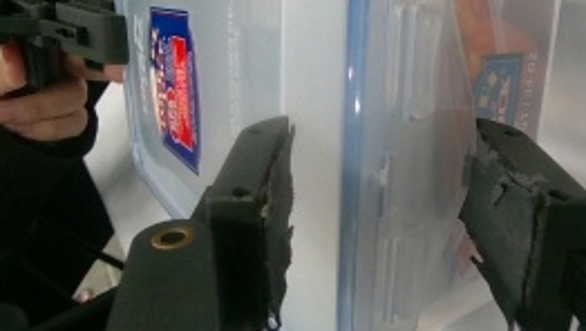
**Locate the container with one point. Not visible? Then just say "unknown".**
x=305, y=14

